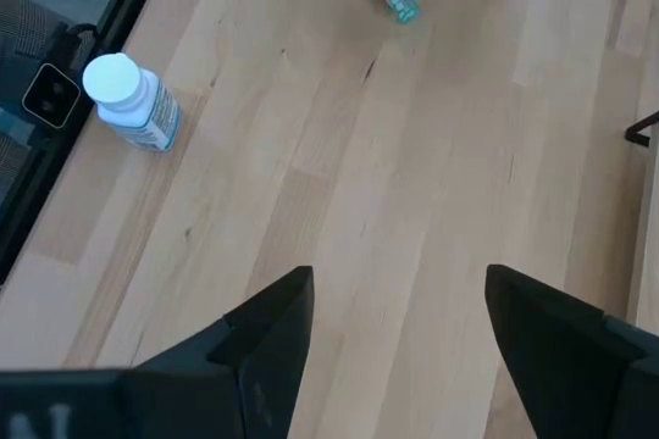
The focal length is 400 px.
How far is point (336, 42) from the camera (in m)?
0.407
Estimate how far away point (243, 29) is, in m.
0.399
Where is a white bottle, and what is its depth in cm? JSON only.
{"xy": [138, 105], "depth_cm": 30.4}
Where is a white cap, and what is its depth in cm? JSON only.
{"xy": [114, 73], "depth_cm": 29.1}
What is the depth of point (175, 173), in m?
0.363
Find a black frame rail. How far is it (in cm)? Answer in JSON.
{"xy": [642, 139], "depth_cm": 41.4}
